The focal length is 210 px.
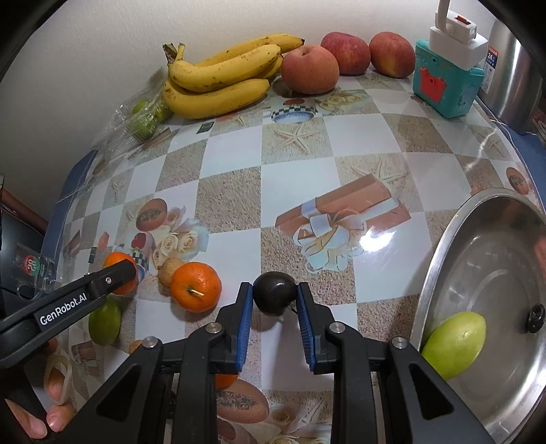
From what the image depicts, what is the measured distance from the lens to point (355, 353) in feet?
0.21

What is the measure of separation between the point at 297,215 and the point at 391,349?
11.8 centimetres

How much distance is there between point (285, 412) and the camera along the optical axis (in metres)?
0.11

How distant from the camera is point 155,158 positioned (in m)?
0.25

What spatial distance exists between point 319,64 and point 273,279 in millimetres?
231

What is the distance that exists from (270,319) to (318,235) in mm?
70

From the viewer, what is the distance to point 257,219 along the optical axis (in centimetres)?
16.9

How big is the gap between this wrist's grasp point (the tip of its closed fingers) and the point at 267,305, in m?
0.01

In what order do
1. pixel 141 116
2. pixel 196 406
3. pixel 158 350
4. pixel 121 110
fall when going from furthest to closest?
1. pixel 121 110
2. pixel 141 116
3. pixel 158 350
4. pixel 196 406

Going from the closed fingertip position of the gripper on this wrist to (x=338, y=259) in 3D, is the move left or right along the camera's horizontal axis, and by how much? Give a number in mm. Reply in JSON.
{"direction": "right", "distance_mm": 46}

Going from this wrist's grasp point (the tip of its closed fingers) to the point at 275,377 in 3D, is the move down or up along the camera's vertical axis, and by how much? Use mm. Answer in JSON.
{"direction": "down", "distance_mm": 63}

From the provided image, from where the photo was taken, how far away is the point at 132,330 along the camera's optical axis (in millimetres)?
163

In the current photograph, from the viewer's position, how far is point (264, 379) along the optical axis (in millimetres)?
123

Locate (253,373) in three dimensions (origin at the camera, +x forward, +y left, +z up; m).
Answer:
(0.126, 0.013, -0.099)

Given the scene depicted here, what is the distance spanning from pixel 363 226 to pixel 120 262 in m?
0.20

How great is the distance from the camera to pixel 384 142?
165 mm

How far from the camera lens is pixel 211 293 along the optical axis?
0.14 metres

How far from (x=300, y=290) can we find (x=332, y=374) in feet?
0.22

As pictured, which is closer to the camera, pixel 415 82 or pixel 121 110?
pixel 415 82

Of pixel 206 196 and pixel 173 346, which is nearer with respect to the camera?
pixel 173 346

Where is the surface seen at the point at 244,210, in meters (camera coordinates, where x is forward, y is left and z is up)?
(0.175, 0.023, 0.021)

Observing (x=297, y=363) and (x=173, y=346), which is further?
(x=297, y=363)

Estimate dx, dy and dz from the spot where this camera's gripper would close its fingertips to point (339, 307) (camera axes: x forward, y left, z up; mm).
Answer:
(1, -44, -13)

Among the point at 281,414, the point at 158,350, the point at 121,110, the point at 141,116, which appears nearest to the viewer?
the point at 158,350

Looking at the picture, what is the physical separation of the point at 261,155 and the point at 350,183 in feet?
0.29

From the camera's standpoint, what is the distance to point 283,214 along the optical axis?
164 mm

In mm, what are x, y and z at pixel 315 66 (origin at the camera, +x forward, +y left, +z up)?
(175, -49, 190)
